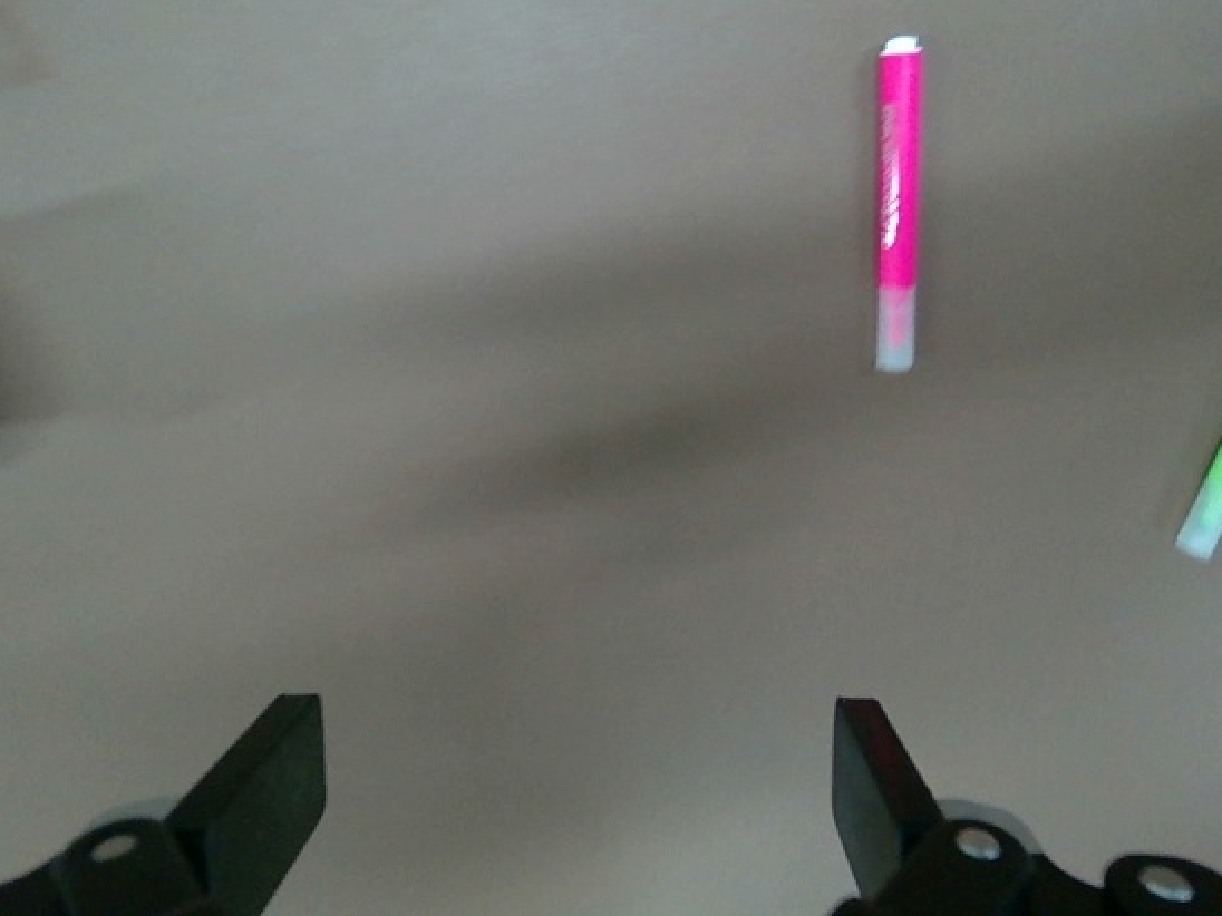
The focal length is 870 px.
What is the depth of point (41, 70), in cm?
30.8
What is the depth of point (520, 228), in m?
0.340
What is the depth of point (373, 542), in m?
0.378
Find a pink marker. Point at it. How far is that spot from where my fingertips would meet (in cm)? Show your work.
Where the fingertips would meet: pixel (581, 717), depth ≈ 16.4 cm
Pink marker: pixel (899, 67), depth ≈ 32.8 cm
Ahead = object depth - fingertip depth = 32.8 - 16.4 = 16.4 cm
Right of the fingertips ≈ 11.1 cm
Down from the fingertips ≈ -18.5 cm
Distance = √(ahead² + right² + down²) = √(16.4² + 11.1² + (-18.5)²) = 27.1 cm
